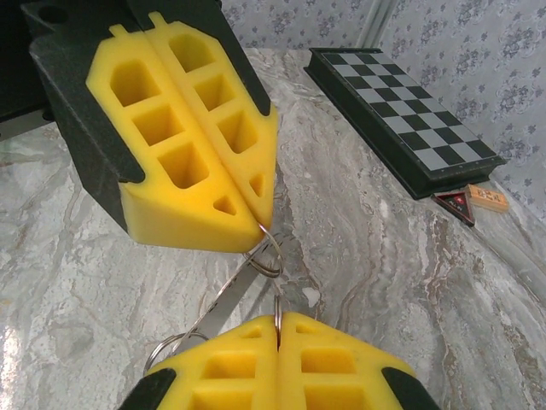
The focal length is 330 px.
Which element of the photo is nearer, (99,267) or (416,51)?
(99,267)

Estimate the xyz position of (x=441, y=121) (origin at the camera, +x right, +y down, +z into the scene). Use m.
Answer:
(0.287, -0.143, 0.568)

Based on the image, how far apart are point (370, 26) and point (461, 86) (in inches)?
11.28

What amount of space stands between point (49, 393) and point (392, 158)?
485 millimetres

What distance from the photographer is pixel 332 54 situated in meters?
0.643

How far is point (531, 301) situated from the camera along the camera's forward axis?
40.9 centimetres

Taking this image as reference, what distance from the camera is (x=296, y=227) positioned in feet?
1.319

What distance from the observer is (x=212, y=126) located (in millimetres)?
89

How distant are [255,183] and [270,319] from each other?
3.8cm

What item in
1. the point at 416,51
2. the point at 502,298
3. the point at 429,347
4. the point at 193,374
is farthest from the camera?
the point at 416,51

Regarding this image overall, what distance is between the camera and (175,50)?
91mm

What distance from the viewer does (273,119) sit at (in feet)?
0.330

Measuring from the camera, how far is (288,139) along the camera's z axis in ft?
1.667

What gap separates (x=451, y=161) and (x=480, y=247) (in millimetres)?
133

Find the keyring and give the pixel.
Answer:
(269, 253)

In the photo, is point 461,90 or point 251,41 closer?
point 461,90

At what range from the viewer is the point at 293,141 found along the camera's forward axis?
0.508 metres

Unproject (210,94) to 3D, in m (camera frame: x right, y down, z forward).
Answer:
(-0.018, -0.032, 0.096)
